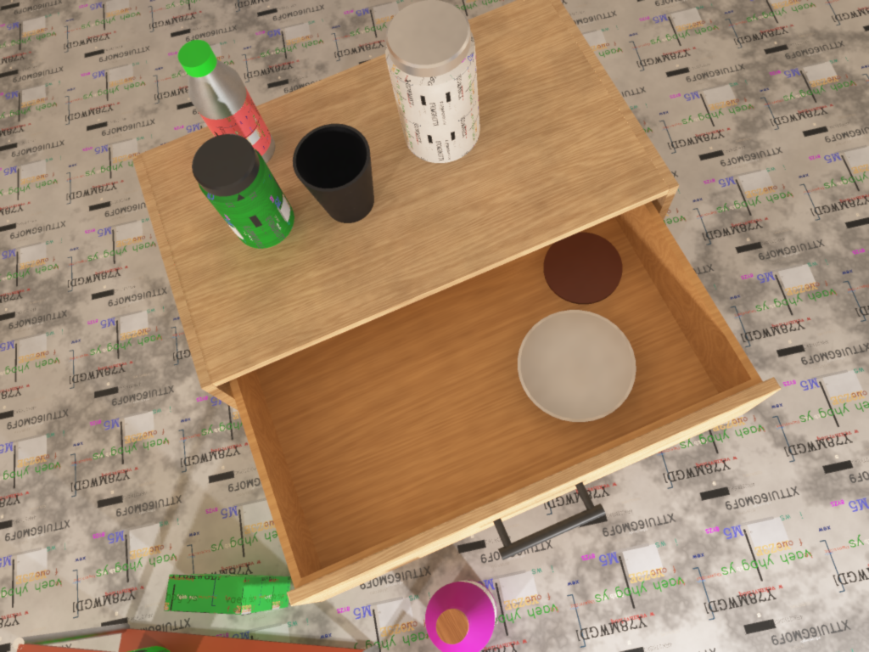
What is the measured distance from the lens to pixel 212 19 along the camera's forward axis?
1320 mm

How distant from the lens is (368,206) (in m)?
0.69

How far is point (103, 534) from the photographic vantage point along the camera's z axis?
1.01 m

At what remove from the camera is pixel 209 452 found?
103.5 cm

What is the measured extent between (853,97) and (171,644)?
1.33m

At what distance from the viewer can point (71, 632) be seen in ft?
2.74

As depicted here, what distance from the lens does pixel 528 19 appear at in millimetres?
765

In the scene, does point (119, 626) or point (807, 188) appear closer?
point (119, 626)

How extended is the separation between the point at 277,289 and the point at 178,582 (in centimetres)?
37.9

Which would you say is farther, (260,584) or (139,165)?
(260,584)

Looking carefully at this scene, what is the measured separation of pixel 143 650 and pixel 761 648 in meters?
0.79

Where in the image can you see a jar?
[243, 190]

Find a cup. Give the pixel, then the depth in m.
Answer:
[336,167], 0.694 m

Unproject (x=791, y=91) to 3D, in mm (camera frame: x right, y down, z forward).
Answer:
(591, -389, 1145)

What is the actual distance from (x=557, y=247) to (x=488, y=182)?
0.14 m

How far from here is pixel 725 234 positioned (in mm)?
1072

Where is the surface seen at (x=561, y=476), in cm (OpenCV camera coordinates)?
(11.2, 13.3, 60.9)

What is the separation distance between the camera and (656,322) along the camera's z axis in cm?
76.2

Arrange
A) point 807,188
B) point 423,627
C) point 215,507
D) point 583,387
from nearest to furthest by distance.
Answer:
point 583,387 → point 423,627 → point 215,507 → point 807,188
